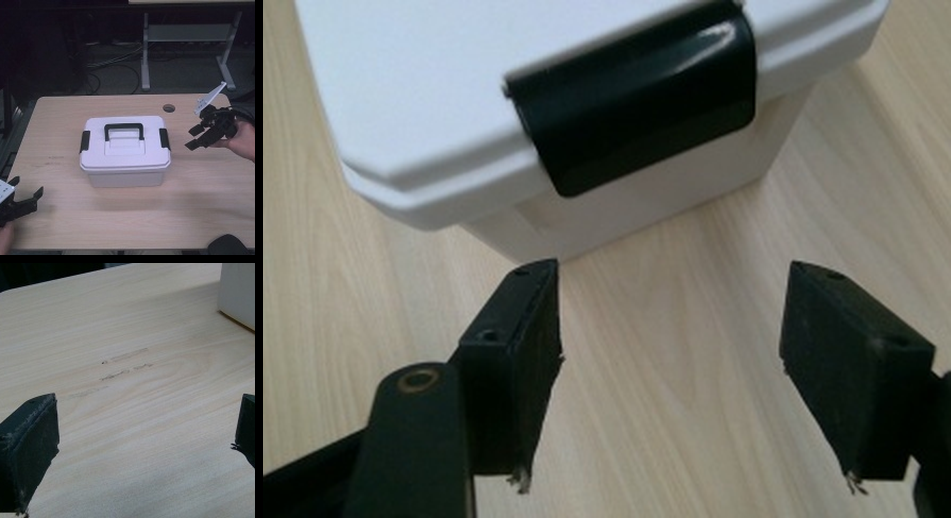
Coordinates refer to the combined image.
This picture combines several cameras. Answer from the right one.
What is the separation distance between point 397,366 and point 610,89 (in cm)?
21.0

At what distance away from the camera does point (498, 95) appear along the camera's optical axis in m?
0.13

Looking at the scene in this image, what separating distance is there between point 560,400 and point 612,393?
2.8 centimetres

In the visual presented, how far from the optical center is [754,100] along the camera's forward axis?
138mm

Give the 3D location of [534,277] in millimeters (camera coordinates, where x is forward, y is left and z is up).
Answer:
(94, 14, -4)

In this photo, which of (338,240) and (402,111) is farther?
(338,240)

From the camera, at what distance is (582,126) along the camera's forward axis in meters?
0.13

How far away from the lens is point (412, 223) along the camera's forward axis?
0.480 feet

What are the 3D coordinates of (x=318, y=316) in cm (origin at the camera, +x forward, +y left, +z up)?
(27.9, 16.9, -3.3)

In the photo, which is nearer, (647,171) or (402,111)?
(402,111)

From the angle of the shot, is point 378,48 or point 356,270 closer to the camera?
point 378,48

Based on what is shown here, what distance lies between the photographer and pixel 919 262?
247 mm

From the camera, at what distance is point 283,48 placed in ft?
1.10

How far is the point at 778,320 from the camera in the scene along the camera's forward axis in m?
0.25

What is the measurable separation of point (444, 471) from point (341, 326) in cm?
26.2

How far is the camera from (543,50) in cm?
13.1

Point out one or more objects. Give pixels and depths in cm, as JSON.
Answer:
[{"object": "latch", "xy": [638, 92], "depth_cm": 12.7}]

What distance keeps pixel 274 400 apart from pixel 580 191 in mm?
239
